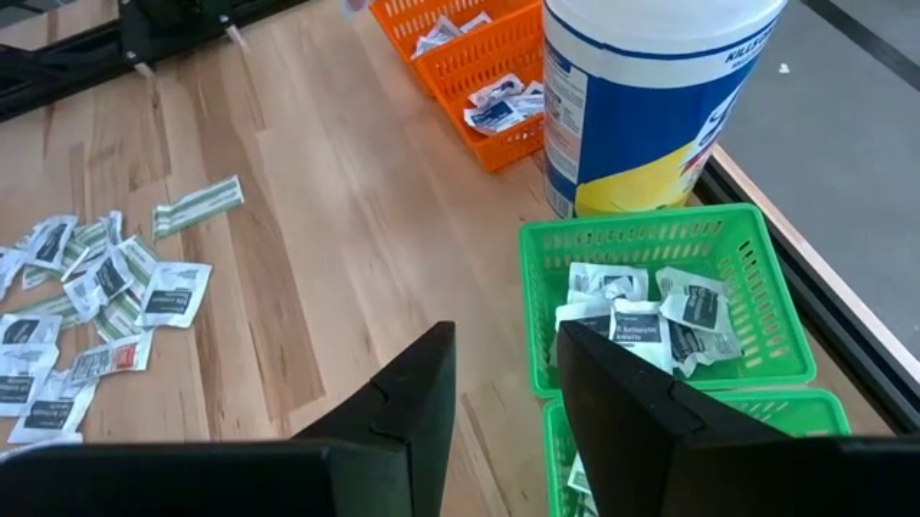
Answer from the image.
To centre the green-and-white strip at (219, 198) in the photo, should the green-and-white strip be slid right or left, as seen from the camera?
Right.

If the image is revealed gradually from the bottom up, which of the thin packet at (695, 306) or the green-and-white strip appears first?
The thin packet.

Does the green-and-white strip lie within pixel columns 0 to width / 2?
Yes.

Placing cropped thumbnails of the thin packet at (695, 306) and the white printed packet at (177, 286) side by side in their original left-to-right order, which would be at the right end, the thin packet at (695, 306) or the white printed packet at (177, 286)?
The thin packet.

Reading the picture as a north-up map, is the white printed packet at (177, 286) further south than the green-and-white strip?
Yes.

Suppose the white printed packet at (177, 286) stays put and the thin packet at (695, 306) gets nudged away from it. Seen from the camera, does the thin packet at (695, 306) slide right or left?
Right.

